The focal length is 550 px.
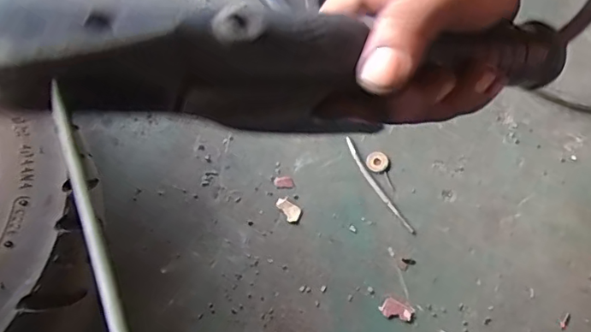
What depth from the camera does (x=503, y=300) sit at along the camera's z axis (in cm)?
41.0

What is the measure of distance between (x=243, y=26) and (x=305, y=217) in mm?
250

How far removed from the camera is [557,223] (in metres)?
0.429

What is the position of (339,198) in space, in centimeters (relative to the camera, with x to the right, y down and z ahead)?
(3.6, 2.6, 43.9)

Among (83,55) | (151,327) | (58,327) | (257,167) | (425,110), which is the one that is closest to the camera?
(83,55)

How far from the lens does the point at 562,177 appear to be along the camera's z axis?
44.1 cm

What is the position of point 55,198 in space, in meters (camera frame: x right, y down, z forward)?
(-0.139, 0.019, 0.321)

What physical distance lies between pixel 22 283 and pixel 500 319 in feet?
1.052

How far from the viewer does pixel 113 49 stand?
0.610ft

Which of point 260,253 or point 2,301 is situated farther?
point 260,253

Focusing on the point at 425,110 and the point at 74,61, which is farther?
the point at 425,110

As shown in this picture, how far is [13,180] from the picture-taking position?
0.321 m

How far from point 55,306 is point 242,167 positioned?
19.5cm

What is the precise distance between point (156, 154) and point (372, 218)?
17.8 centimetres

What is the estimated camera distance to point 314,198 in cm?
43.9

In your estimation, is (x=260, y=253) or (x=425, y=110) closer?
(x=425, y=110)

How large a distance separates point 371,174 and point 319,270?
0.089 metres

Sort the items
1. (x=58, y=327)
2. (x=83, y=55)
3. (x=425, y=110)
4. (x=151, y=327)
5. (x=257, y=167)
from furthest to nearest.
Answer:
(x=257, y=167) → (x=151, y=327) → (x=58, y=327) → (x=425, y=110) → (x=83, y=55)

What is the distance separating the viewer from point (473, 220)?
43.2 centimetres

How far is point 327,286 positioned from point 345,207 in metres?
0.063

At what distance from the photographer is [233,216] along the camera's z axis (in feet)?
1.427

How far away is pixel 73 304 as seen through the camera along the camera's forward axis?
0.298 meters

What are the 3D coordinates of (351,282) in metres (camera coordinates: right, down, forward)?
(0.043, 0.089, 0.417)
